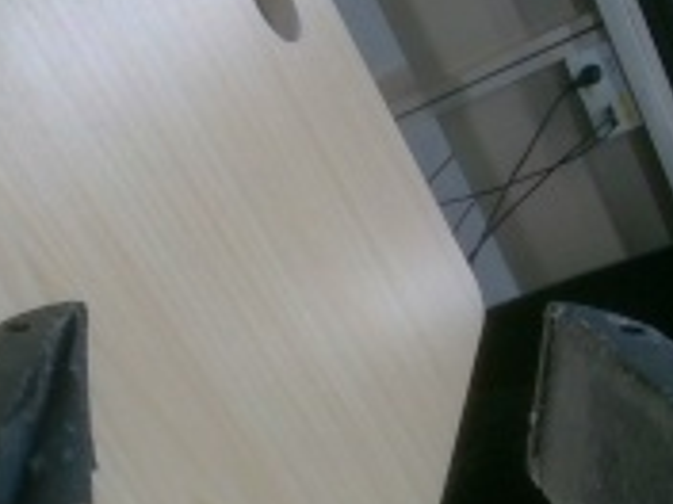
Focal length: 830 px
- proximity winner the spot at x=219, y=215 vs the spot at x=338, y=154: spot at x=219, y=215
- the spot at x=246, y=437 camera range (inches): 12
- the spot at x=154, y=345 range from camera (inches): 11
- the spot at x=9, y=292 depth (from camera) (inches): 9
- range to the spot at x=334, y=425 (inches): 15
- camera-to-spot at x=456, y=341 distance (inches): 21
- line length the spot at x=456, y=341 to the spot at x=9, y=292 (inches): 14
